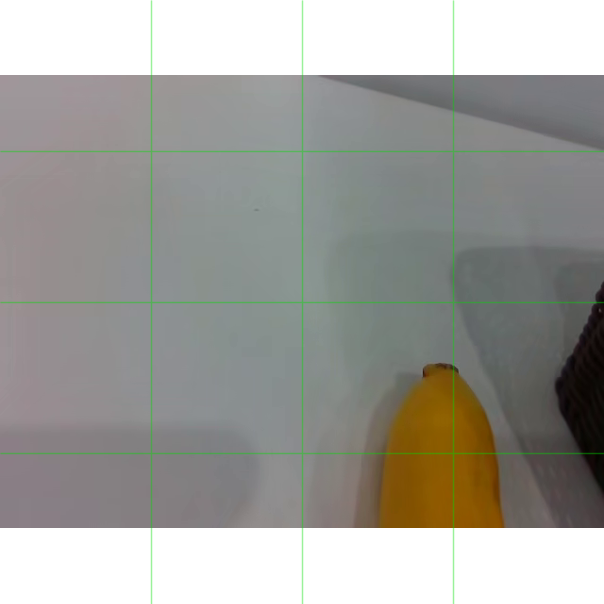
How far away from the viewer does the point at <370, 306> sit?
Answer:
27.3 cm.
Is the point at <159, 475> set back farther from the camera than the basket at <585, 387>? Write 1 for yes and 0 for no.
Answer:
0
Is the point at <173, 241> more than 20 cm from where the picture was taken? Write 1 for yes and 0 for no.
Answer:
1
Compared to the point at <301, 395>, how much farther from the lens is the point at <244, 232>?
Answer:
4.1 cm.
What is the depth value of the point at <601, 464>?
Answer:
24.5 cm.
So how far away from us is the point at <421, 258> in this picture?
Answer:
30.3 cm.
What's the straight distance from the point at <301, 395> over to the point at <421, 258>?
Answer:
11.2 cm.
